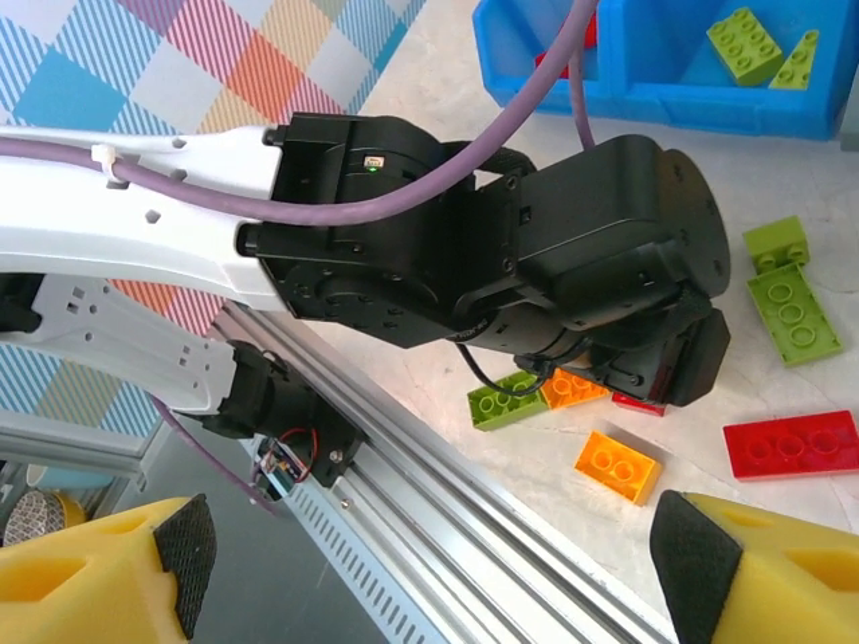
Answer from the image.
Scrolling through this picture from its lower end, which of the orange brick at pixel [607, 462] or the lime green lego at pixel [746, 50] do you come across first? Return JSON.

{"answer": "the orange brick"}

Sliding a ruler held flat across the picture from its top edge downward, which of the green brick at pixel [792, 314] or the lime green lego at pixel [746, 50] does the ruler reach first? Return JSON.

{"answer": "the lime green lego"}

Which half of the frame is the worse place to drop a tool that must not touch the green brick at pixel [792, 314], right or left? Return JSON.

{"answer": "right"}

If the lime green lego at pixel [746, 50] were nudged slightly leftward in the image, would it get farther sideways from the orange brick at pixel [607, 462]? Return JSON.

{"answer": "no"}

If this photo were rotated 360 degrees, which side would the lime green lego at pixel [746, 50] be on, right or left? Return JSON.

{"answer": "right"}

Which vertical line of a 3x3 composition grid lies closer to the green brick at pixel [792, 314]: right or left? Return JSON.

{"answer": "right"}

